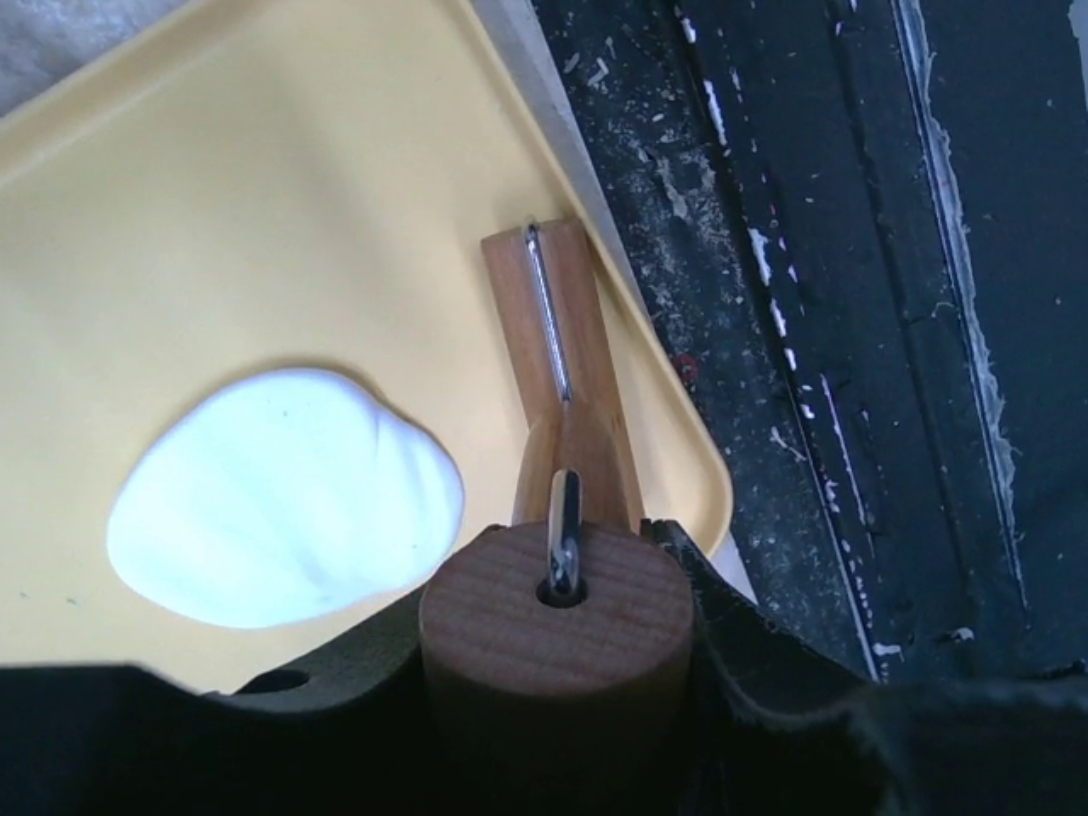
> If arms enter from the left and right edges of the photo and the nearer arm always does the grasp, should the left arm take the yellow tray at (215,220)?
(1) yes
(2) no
1
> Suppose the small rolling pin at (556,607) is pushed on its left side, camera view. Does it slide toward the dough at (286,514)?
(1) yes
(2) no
2
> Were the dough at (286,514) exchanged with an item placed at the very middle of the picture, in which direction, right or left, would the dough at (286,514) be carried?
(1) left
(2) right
2
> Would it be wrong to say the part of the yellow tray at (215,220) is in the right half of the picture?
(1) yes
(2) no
1
